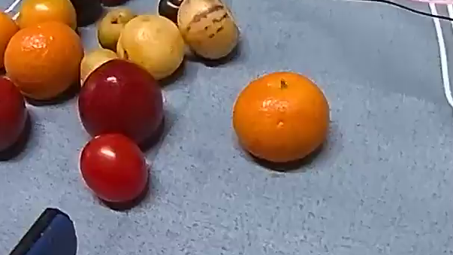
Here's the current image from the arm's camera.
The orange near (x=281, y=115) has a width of 4.3 centimetres.
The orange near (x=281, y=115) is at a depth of 20.0 centimetres.
